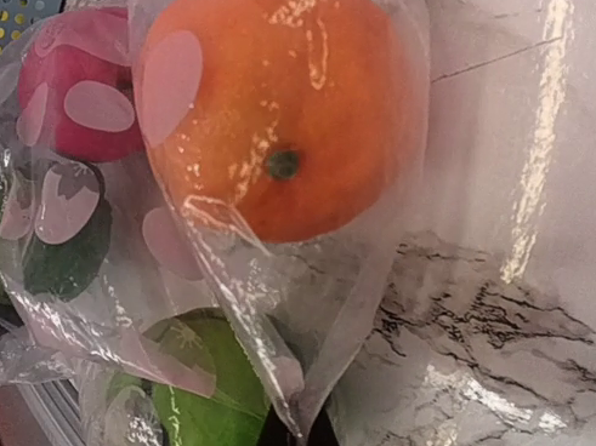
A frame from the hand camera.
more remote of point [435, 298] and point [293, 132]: point [435, 298]
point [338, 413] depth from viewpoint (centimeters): 15.1
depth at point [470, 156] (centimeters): 11.7
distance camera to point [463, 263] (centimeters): 12.1
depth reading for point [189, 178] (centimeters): 8.5
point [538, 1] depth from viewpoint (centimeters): 9.8
